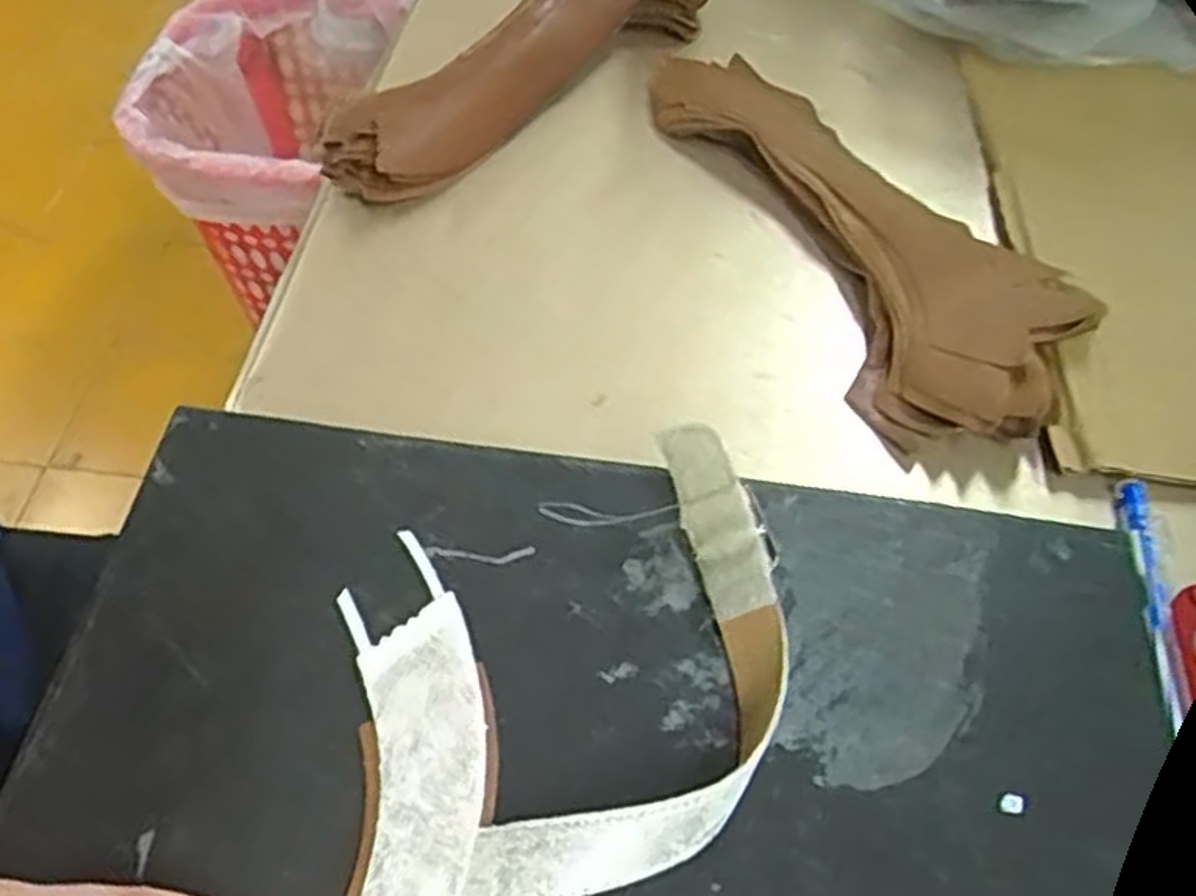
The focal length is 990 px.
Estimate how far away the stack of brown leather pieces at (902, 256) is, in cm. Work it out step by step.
Edge pixels: (654, 121), (1058, 398)
Physical span ≈ 19.6 cm
Span in pixels = √((1058 − 654)² + (398 − 121)²) = 490 px
Distance from the camera = focal length × physical span / span in pixels = 990 × 19.6 / 490 = 39.6 cm
